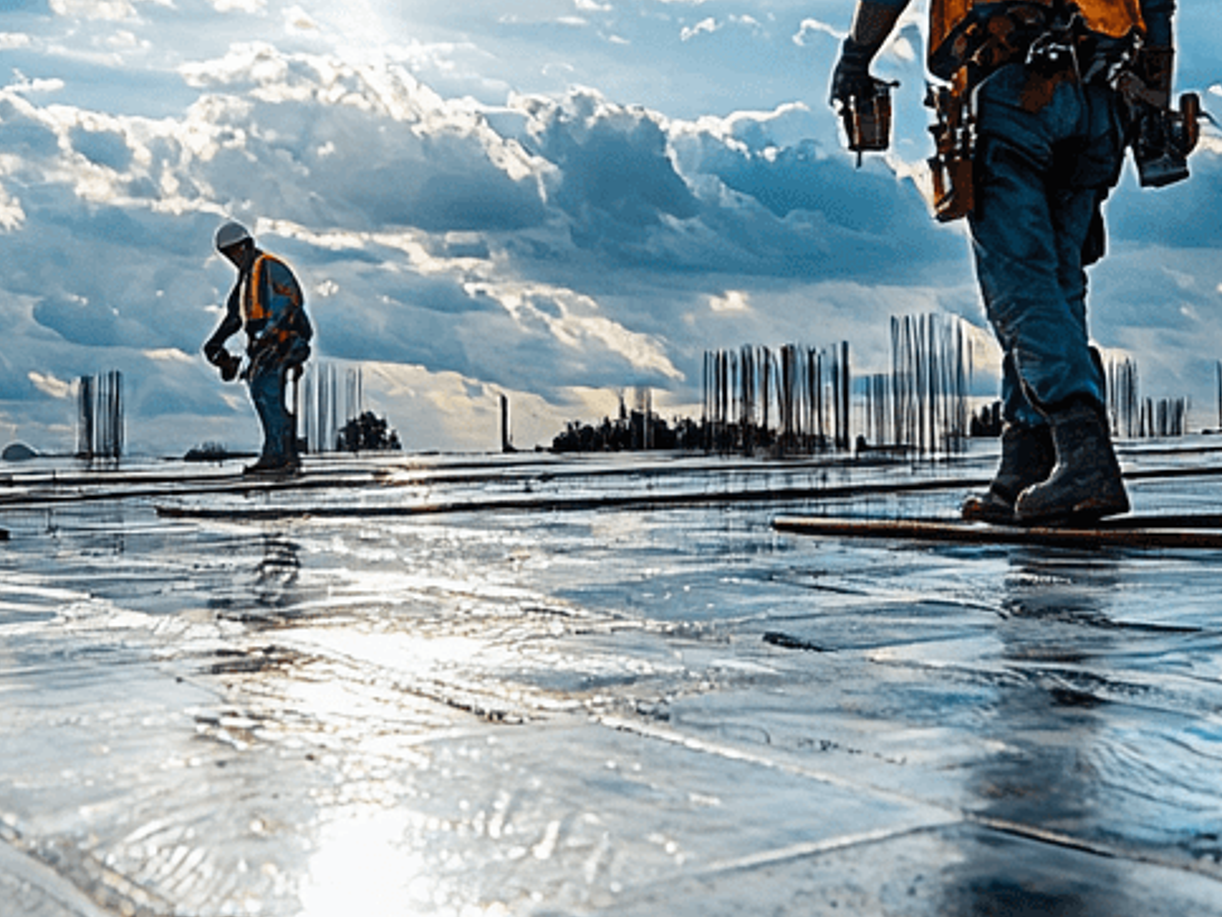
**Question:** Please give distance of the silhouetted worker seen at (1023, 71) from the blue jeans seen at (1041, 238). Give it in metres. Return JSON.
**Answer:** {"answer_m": 0.396}

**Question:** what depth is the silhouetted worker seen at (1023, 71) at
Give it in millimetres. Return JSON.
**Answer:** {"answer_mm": 4599}

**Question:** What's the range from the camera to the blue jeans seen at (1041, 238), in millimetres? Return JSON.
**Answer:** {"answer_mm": 4726}

